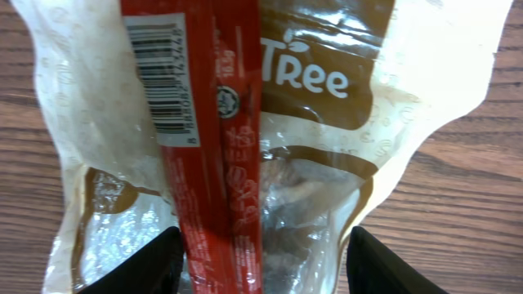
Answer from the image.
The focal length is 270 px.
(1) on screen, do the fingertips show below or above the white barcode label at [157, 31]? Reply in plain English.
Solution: The fingertips appear below the white barcode label at [157, 31] in the camera image.
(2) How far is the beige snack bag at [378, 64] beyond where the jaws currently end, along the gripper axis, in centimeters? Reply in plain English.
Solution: The remaining forward travel before the fingers are even with the beige snack bag at [378, 64] is 2.8 cm.
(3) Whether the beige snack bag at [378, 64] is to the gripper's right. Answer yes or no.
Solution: yes
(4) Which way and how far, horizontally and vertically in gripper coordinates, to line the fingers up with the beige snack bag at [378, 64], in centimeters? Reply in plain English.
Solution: To center the beige snack bag at [378, 64] on the tool axis, the gripper moves 4.3 cm to the right and 5.7 cm up.
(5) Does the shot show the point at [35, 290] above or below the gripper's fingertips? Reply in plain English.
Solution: In the shot, the point at [35, 290] is below the gripper's fingertips.
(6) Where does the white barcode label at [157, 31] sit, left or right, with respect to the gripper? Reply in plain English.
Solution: For alignment with the white barcode label at [157, 31], the direction of travel is left.
